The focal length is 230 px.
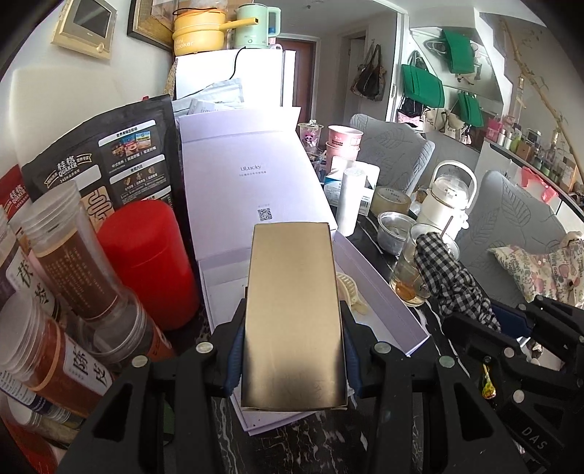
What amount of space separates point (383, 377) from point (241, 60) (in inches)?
39.93

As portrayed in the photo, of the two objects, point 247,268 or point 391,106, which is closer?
point 247,268

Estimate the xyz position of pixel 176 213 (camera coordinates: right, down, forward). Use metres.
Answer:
(-0.178, -0.052, 0.313)

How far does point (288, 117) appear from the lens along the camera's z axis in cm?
37.9

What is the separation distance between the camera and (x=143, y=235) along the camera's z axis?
0.603 feet

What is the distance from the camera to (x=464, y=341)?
0.291 ft

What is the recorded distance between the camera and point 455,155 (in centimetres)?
159.6

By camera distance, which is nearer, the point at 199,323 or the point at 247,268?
the point at 199,323

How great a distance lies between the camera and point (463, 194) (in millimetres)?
319

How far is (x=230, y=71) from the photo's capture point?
66.7cm

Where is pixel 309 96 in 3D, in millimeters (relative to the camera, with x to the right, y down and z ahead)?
(319, -2581, 3202)

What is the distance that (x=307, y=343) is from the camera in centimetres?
9.0

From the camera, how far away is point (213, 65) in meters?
0.633

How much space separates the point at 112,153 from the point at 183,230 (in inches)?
6.73

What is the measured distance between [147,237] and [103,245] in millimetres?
51

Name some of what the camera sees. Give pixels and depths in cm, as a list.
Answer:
- gold box (294, 313): 9.8 cm
- red canister (145, 263): 18.5 cm
- open white gift box (379, 287): 28.6 cm

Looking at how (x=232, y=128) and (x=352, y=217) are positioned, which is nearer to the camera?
(x=232, y=128)

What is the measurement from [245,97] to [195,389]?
98.7 cm
